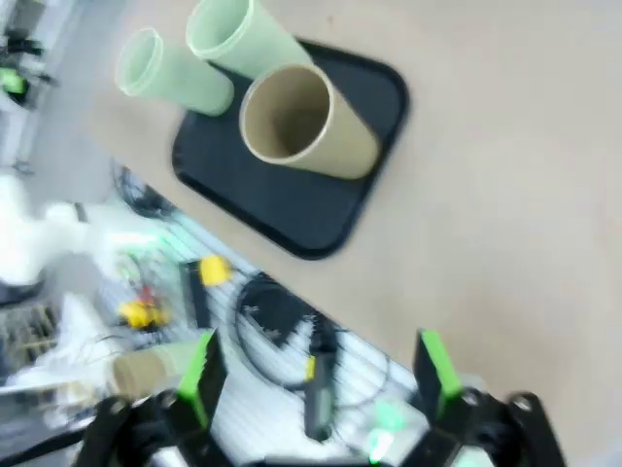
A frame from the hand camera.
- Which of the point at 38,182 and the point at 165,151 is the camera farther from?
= point at 38,182
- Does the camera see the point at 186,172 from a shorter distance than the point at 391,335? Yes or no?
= No.
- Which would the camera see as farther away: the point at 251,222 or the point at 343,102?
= point at 251,222
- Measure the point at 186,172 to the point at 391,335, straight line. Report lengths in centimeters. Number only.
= 39.3
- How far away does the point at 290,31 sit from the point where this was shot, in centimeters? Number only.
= 44.8
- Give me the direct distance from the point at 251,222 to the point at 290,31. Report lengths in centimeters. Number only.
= 28.3
